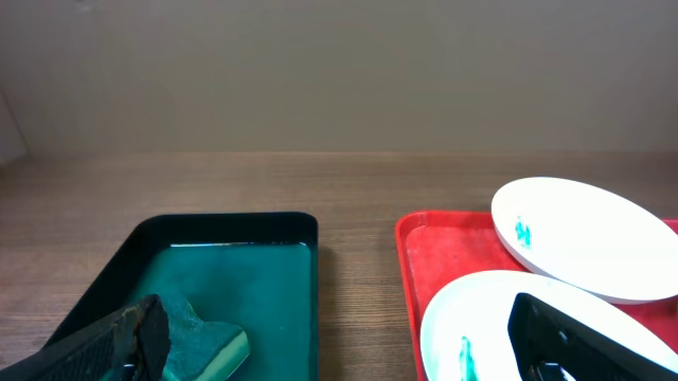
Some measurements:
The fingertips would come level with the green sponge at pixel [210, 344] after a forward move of 4.0 inches.
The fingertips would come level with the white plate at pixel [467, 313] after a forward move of 6.0 inches.
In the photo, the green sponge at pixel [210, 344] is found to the left of the gripper.
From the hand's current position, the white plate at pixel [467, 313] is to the right.
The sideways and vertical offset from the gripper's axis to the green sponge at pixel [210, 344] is 3.7 inches to the left and 5.3 inches down.
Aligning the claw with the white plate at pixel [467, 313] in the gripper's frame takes 4.4 inches to the right and 6.2 inches down.
